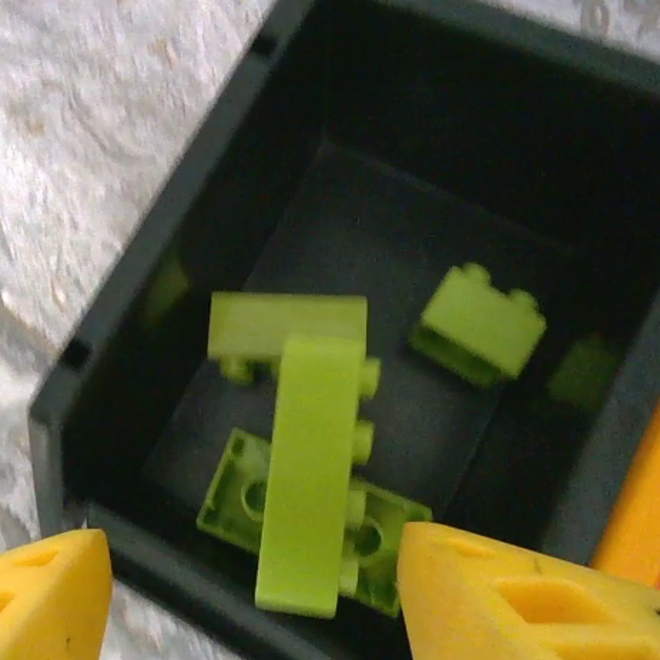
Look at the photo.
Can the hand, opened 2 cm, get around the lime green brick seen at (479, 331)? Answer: Nope
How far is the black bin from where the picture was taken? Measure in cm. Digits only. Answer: 19.6
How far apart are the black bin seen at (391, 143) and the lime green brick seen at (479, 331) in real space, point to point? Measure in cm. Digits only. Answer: 7.7
